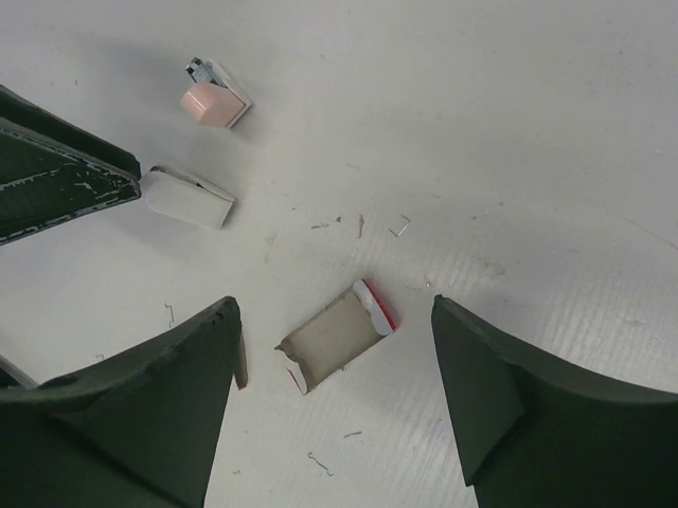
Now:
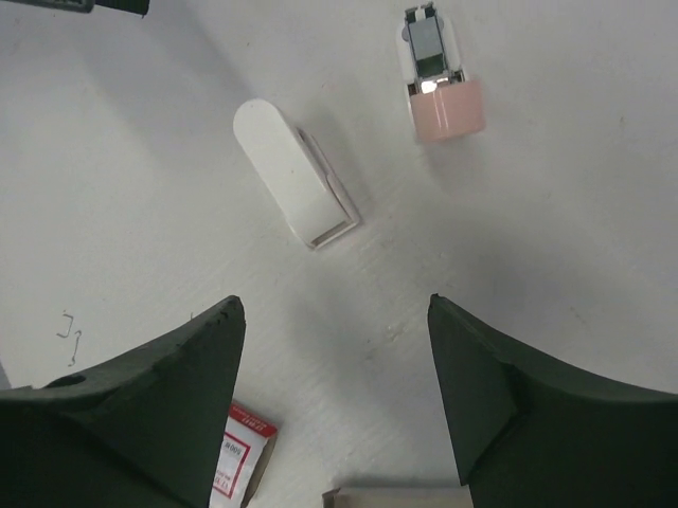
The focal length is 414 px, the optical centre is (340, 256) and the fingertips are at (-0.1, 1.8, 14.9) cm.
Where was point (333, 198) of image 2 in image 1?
[216, 197]
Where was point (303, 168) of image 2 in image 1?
[193, 194]
